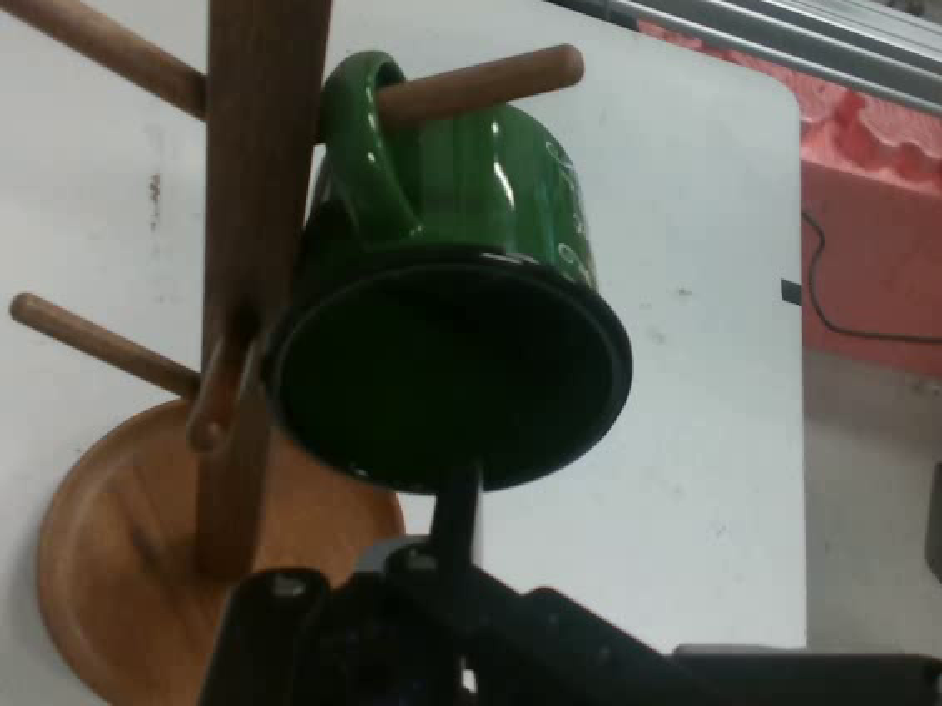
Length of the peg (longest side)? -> ~4.5cm
